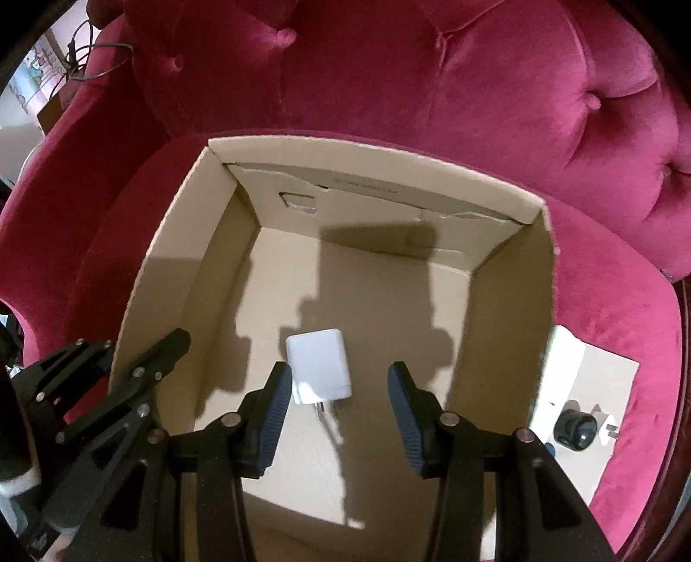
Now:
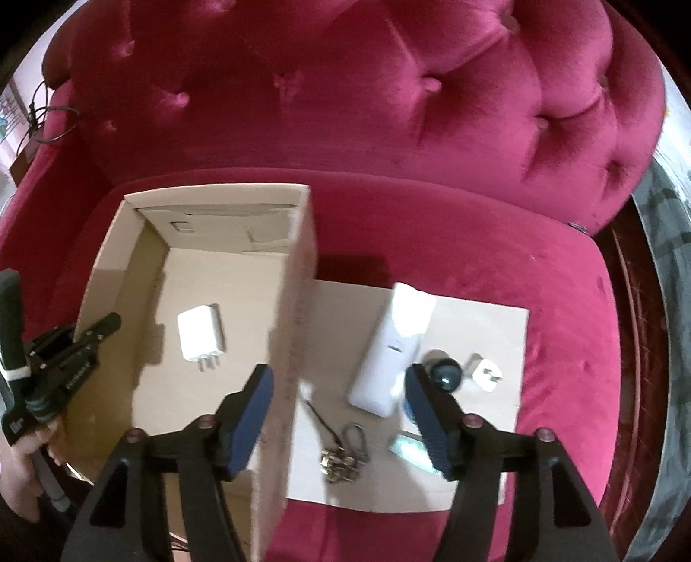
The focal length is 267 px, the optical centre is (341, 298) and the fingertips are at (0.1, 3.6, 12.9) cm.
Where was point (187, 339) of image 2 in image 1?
[303, 378]
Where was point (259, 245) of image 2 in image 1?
[415, 249]
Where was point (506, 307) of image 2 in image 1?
[623, 358]
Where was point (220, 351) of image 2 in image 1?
[348, 393]
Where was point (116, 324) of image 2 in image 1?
[183, 348]
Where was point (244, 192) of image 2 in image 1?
[447, 178]
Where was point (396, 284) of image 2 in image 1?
[556, 326]
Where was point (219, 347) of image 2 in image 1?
[347, 390]
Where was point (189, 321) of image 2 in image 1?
[308, 350]
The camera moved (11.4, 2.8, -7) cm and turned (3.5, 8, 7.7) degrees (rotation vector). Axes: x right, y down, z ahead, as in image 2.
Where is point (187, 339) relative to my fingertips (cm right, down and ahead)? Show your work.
Same point in image 1: (303, 378)
Lens distortion: too large to triangulate
Depth ~ 24.3 cm
Right of the camera ~ -16.1 cm
Down from the camera ~ 4.2 cm
From the fingertips = (right, down, depth) - fingertips = (-16.1, 4.2, 24.3) - (0.1, 3.6, 12.9) = (-16.2, 0.6, 11.4) cm
Between the fingers? no
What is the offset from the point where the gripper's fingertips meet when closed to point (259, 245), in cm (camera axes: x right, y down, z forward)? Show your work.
Same point in image 1: (415, 249)
Lens distortion: small
With the camera's turn undone = (415, 249) rotated by (-3.5, -8, -7.7) degrees = (370, 260)
Shift in x = 370 - 259 = 111 px
Pixels from centre = 370 - 341 = 29 px
Depth = (focal length * move right - pixels from centre * move ahead) / shift = (267 * 11.4 - 29 * (-7)) / 111 = (3043.8 - (-203)) / 111 = 3246.8 / 111 = 29.3 cm
Right of the camera ~ -9.3 cm
Down from the camera ~ -6.2 cm
From the fingertips = (right, down, depth) - fingertips = (-9.3, -6.2, 29.3) - (0.1, 3.6, 12.9) = (-9.4, -9.8, 16.4) cm
Between the fingers? no
